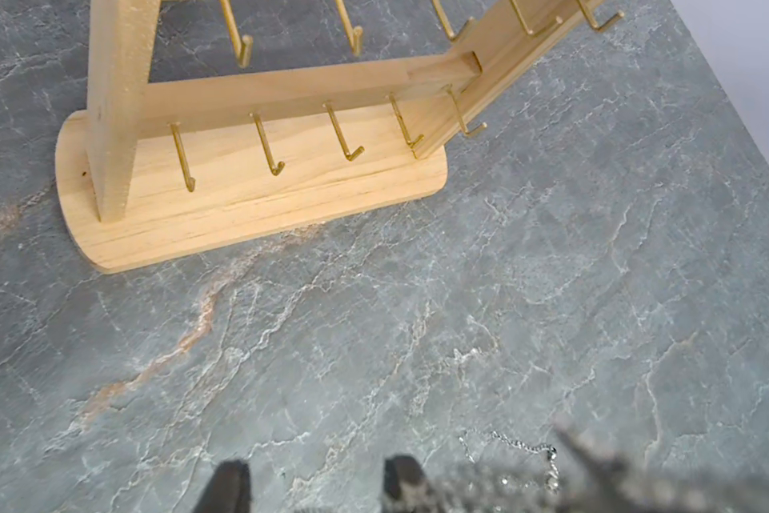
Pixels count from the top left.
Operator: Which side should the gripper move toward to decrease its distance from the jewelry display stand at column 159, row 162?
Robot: left
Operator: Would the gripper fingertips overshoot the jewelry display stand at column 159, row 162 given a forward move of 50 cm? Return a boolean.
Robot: true
